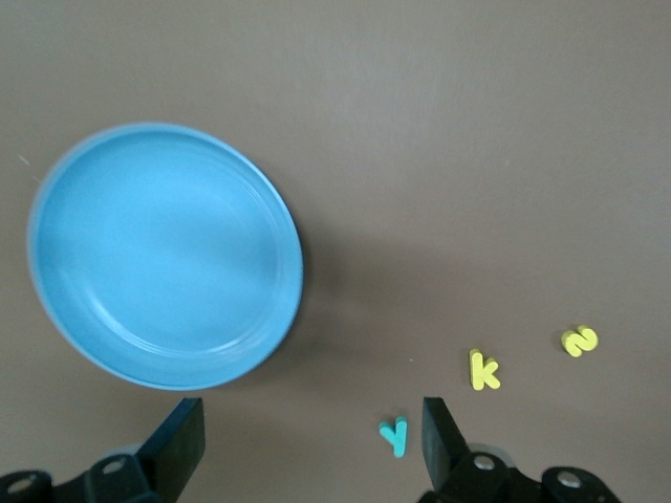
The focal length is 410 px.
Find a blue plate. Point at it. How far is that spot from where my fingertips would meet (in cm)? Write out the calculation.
Where the fingertips would meet: at (313, 409), depth: about 16.4 cm
Blue plate: at (169, 257), depth: about 31.1 cm
Ahead = object depth - fingertip depth = 31.1 - 16.4 = 14.7 cm
Right of the fingertips: about -12.0 cm
Down from the fingertips: about -6.1 cm
Total distance = sqrt(ahead^2 + right^2 + down^2) = sqrt(14.7^2 + (-12.0)^2 + (-6.1)^2) = 19.9 cm
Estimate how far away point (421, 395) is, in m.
0.339
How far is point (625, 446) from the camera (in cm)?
34.5
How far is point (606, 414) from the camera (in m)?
0.339
